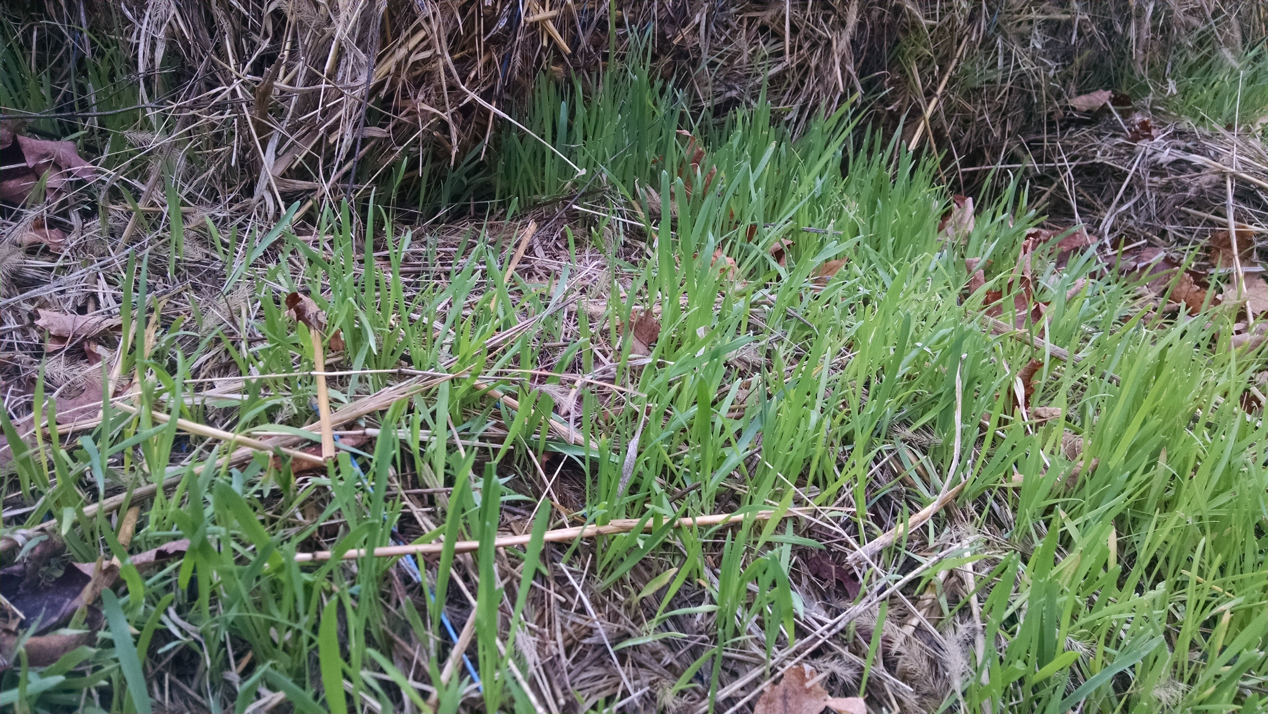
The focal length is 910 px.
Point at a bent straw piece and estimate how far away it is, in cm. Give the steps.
Position in the image: (524, 539)
Endpoints: (296, 558), (798, 513)
Apparent span = sqrt((798 - 296)^2 + (558 - 513)^2) = 504 px
Actual span: about 32.8 cm
Distance = focal length * actual span / apparent span = 910 * 32.8 / 504 = 59.2 cm
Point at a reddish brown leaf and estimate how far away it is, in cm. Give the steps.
Position in the image: (74, 323)
Endpoints: (36, 322), (118, 325)
Apparent span = sqrt((118 - 36)^2 + (325 - 322)^2) = 82 px
Actual span: about 6.4 cm
Distance = focal length * actual span / apparent span = 910 * 6.4 / 82 = 71.0 cm
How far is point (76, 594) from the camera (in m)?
0.524
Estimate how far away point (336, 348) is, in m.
0.705
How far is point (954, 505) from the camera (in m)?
0.689
